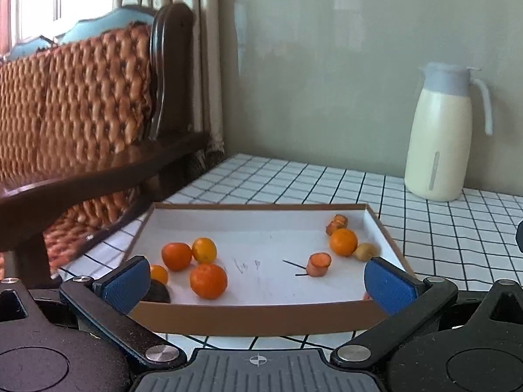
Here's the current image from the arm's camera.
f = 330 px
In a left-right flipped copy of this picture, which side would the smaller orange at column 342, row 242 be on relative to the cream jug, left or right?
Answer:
Right
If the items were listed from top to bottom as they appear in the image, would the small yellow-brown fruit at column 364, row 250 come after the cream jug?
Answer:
Yes
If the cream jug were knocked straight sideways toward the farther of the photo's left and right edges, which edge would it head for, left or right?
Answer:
Left
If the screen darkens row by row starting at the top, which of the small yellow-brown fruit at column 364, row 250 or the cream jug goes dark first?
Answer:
The cream jug
